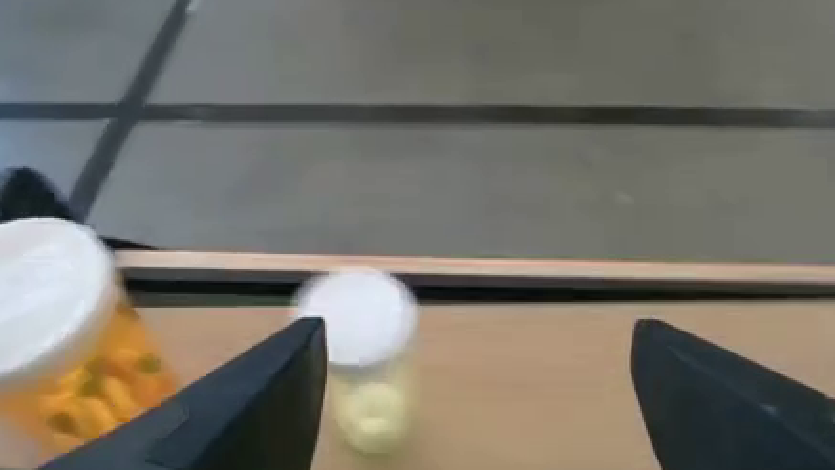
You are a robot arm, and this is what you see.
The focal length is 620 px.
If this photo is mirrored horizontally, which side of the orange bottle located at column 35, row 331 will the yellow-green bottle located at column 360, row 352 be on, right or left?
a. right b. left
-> b. left
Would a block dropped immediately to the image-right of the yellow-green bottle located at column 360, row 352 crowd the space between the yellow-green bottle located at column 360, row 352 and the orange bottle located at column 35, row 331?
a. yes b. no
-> b. no
